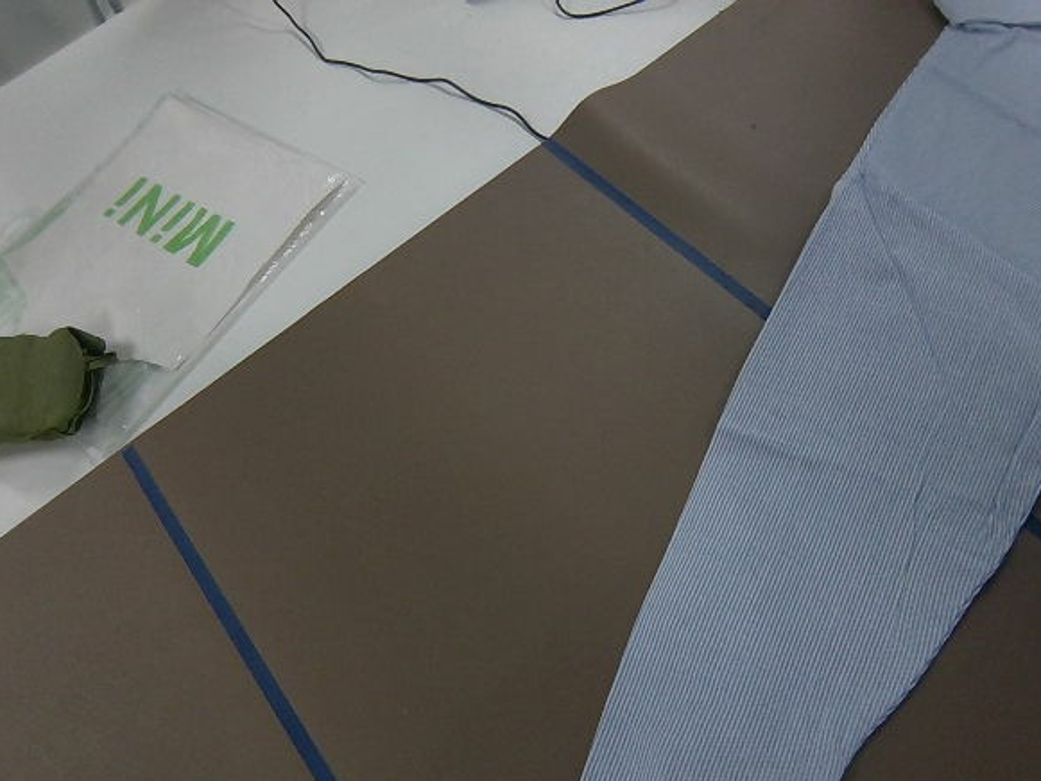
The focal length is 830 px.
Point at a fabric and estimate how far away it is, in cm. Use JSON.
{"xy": [954, 323], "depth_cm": 54.3}
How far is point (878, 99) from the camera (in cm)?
64.2
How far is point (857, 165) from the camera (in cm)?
61.5
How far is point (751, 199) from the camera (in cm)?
61.7
